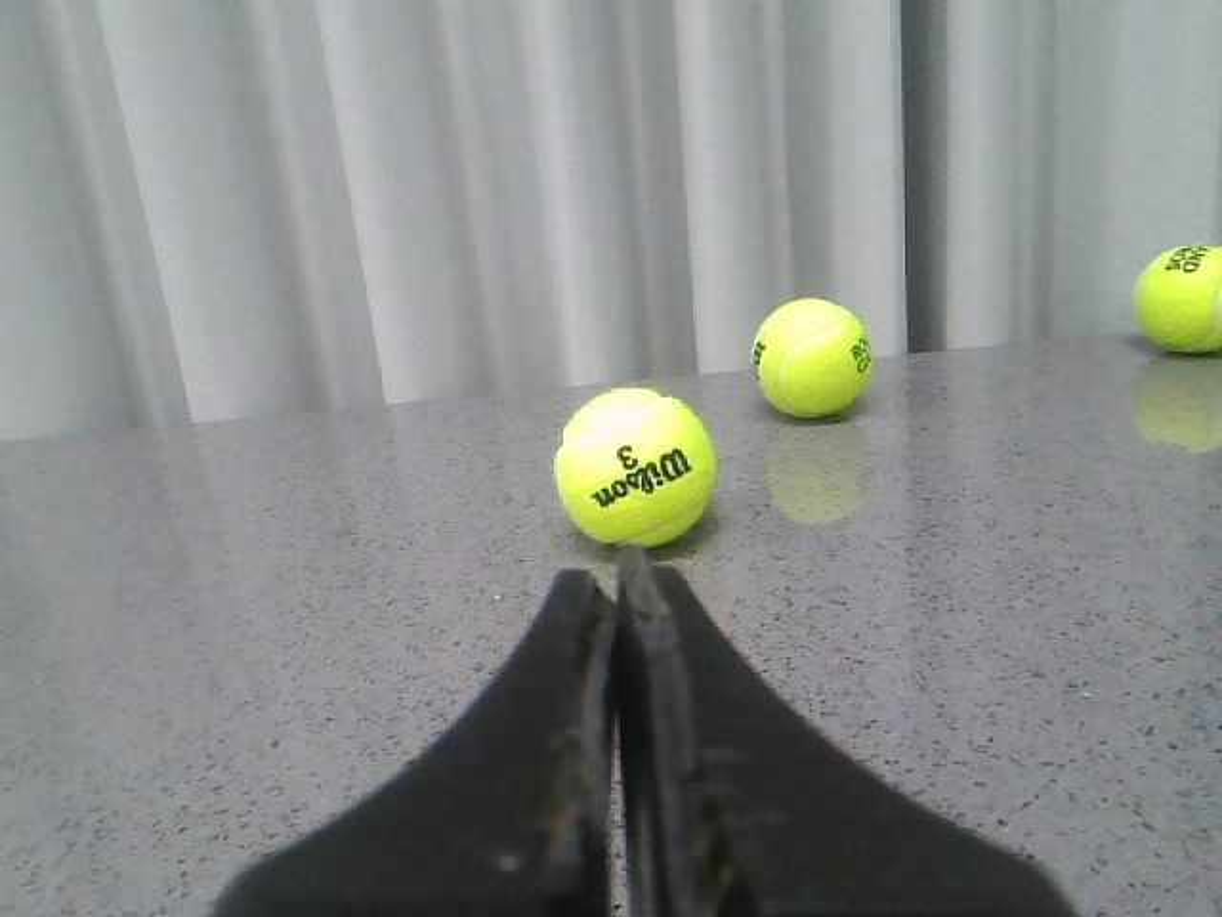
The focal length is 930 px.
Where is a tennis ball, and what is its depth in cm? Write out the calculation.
Pixel: (634, 457)
Endpoints: (554, 467), (715, 467)
Span in the image = 715 − 554 = 161 px
True span ≈ 6.7 cm
Distance from the camera = focal length × true span ÷ span in the image = 930 × 6.7 ÷ 161 = 38.7 cm
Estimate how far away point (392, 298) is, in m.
0.66
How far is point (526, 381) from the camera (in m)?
0.69
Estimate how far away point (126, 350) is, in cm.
69.5
